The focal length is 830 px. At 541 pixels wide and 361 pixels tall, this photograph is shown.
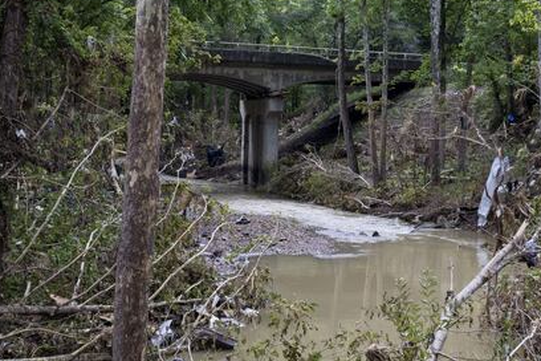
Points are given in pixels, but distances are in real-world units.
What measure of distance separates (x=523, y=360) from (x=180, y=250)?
429cm

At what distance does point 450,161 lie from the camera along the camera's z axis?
2987 cm

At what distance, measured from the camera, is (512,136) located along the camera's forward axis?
2849 cm

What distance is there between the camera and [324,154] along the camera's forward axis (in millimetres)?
39703

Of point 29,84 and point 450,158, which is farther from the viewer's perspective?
point 450,158

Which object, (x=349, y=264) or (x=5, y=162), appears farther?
(x=349, y=264)

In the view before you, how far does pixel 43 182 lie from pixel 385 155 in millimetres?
20451

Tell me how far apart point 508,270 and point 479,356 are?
58.4 inches

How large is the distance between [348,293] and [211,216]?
4.89 meters

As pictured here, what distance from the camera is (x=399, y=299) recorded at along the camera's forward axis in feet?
22.8

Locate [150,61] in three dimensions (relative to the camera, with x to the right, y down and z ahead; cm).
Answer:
(-74, -73, 505)

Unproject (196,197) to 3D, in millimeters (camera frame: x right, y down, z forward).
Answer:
(-912, 202, 10294)

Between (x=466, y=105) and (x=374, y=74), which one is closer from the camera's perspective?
(x=466, y=105)

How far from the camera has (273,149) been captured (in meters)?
37.1

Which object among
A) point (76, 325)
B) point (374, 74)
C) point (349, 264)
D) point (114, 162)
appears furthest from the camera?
point (374, 74)

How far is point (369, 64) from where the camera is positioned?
3099 cm

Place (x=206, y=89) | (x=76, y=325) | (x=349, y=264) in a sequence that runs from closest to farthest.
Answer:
(x=76, y=325)
(x=349, y=264)
(x=206, y=89)

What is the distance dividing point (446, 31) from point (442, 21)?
1.56 feet

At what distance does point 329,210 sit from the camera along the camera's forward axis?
28185 millimetres

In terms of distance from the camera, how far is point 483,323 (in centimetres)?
860

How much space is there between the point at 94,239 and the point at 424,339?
438 centimetres

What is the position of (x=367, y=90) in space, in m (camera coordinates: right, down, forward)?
(3.56, -3.28, 30.16)

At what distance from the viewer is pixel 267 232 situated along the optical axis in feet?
68.6
